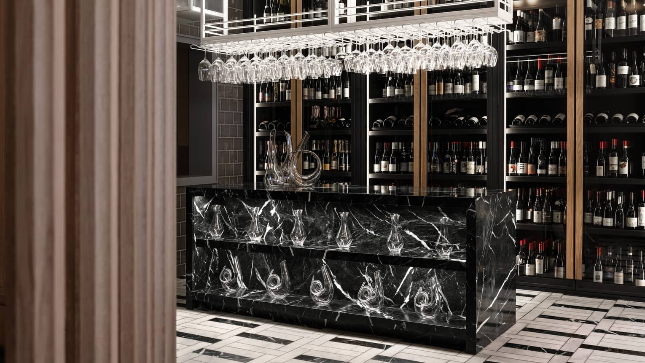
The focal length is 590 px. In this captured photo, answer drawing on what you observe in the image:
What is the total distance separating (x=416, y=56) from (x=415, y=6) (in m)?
2.08

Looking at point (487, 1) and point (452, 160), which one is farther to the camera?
point (452, 160)

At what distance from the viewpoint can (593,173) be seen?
552 centimetres

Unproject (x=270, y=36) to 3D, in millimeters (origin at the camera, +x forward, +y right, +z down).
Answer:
(4871, -423, -1184)

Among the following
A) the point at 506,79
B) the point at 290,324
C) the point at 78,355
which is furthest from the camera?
the point at 506,79

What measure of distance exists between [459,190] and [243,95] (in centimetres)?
379

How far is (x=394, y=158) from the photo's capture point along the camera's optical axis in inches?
256

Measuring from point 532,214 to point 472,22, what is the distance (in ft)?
8.23

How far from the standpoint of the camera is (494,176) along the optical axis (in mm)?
5941

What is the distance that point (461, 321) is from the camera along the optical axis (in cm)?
401

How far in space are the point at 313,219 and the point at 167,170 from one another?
165 inches

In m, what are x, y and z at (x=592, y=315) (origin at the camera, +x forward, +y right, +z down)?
(4.84, 2.20, 1.09)

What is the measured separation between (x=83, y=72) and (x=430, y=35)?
4.42 metres

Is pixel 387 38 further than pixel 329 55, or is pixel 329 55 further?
pixel 329 55

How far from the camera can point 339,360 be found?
3.71 meters

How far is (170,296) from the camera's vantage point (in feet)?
2.11

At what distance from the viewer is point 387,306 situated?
4.44 meters

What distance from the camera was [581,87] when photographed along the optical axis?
18.0 feet

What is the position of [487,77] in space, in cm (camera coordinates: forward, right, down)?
(592, 165, -103)

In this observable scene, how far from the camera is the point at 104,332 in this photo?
0.55 metres

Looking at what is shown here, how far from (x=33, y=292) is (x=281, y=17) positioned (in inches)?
189

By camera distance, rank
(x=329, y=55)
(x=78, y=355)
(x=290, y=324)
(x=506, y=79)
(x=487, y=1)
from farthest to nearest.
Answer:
(x=329, y=55) > (x=506, y=79) > (x=290, y=324) > (x=487, y=1) > (x=78, y=355)

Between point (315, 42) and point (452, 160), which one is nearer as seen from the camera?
point (315, 42)
